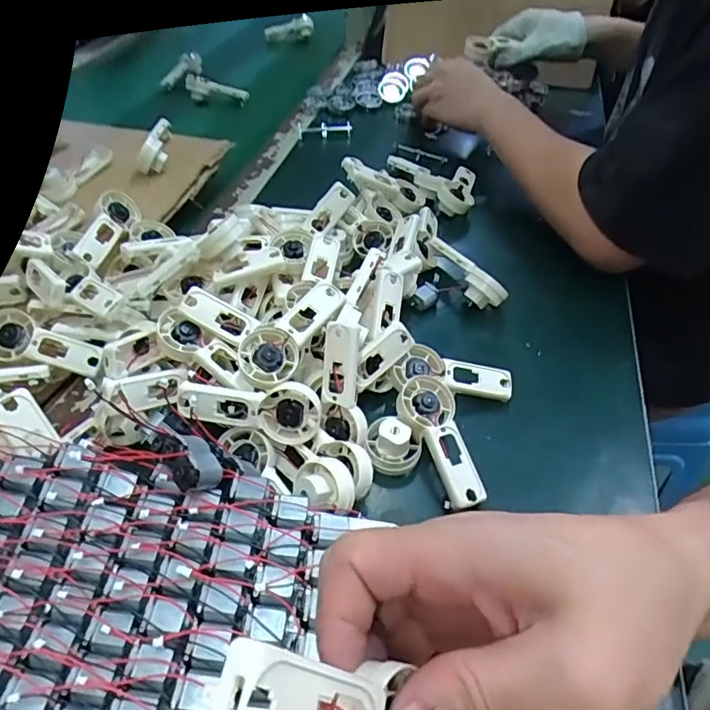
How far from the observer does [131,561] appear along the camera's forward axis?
0.878 ft

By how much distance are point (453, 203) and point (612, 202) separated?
15.7 cm

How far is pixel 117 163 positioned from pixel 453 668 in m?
0.58

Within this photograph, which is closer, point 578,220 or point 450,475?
point 450,475

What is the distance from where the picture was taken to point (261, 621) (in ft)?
0.82

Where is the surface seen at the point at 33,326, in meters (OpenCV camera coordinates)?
(-0.247, -0.022, 0.404)

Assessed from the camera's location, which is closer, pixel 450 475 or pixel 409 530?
pixel 409 530

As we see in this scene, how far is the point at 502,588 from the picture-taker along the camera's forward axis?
0.528ft

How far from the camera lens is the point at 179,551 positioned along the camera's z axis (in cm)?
27.1

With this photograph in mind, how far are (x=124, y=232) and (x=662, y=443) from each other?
0.76 metres

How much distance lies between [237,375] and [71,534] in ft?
0.45

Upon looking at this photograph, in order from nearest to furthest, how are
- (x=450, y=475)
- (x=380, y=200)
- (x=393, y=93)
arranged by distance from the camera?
1. (x=450, y=475)
2. (x=380, y=200)
3. (x=393, y=93)

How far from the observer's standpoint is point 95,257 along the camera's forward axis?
1.484 feet

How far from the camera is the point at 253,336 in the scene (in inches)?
14.10

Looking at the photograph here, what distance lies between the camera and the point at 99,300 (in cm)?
40.0

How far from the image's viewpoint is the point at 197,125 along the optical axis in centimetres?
81.7

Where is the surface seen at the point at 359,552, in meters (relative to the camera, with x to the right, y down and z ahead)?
(0.001, 0.064, 0.171)

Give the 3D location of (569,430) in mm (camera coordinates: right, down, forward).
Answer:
(167, 58, 409)

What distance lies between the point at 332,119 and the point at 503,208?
0.917 feet

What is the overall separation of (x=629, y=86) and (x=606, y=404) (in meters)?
0.40

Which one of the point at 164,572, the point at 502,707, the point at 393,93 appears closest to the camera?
the point at 502,707

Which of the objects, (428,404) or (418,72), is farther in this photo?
(418,72)

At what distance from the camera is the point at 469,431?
0.39 meters
